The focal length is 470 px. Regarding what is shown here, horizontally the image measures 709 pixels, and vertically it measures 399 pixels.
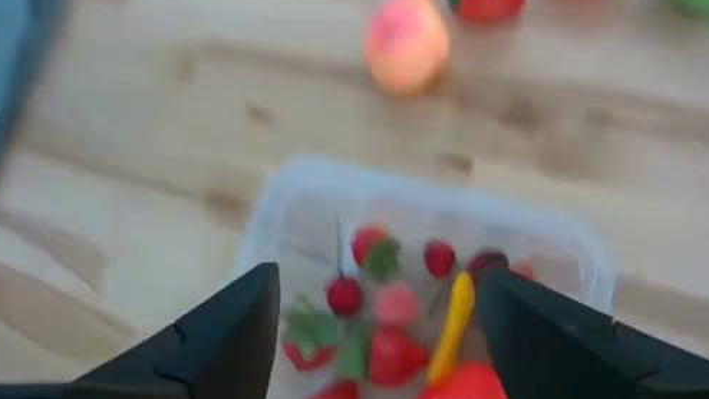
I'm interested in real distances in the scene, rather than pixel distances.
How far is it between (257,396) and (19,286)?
1.268 feet

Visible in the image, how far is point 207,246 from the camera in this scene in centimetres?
32.7

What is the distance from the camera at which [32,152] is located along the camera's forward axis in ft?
1.307

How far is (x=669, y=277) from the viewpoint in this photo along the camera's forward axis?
244mm

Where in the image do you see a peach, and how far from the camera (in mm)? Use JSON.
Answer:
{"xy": [406, 39], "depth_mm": 268}

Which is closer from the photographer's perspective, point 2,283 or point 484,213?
point 484,213

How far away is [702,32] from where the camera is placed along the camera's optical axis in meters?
0.263

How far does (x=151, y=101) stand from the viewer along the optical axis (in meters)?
0.369

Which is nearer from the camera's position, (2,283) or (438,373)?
(438,373)

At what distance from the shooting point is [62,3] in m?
0.422

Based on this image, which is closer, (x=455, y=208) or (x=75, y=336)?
(x=455, y=208)

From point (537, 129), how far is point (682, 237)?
94 mm

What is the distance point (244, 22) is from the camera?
357 millimetres

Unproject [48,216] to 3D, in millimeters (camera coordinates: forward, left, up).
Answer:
(378, 252, -14)

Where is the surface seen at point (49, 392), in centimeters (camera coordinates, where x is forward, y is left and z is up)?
(3.3, 2.2, -1.4)

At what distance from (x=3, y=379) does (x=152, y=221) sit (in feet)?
0.584

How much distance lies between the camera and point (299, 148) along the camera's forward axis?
0.322 metres

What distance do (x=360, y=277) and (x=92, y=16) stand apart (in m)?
0.338
